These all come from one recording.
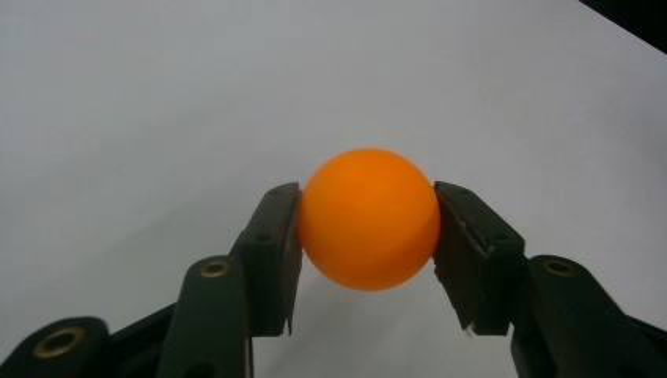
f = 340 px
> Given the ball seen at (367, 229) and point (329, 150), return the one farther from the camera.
point (329, 150)
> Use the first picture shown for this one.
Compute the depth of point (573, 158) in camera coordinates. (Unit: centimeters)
24.2 cm
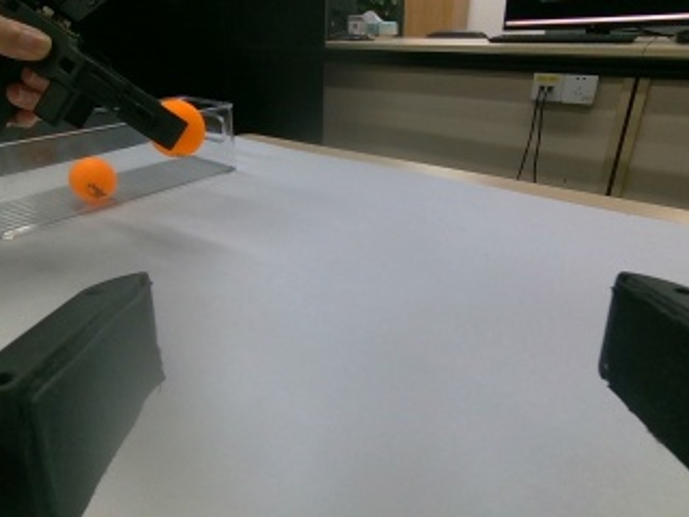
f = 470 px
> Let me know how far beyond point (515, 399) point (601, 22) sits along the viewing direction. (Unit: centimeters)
129.0 cm
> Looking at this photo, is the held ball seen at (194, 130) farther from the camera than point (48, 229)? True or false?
false
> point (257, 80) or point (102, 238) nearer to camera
point (102, 238)
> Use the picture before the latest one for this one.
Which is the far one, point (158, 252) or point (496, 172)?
point (496, 172)
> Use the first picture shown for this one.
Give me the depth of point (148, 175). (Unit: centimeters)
16.6 cm
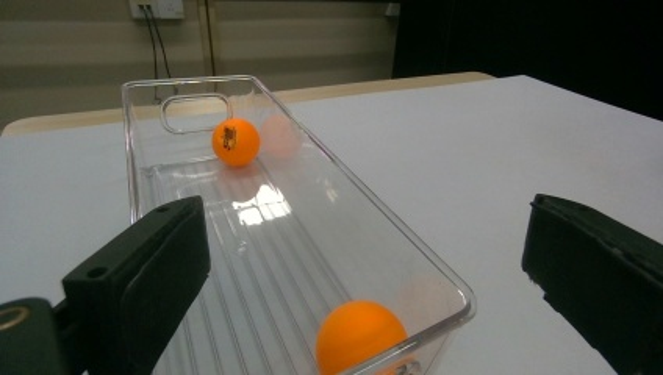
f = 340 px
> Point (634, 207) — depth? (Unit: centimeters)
30.7 cm
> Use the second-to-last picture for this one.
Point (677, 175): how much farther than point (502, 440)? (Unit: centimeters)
112.0 cm
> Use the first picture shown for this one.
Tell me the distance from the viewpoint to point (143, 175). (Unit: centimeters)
16.6 cm
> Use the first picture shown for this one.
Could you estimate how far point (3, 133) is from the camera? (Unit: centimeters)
16.1 cm
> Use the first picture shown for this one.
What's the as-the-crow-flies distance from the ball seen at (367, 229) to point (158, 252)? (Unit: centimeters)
11.6 cm
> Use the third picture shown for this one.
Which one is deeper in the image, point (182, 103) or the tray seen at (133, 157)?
point (182, 103)
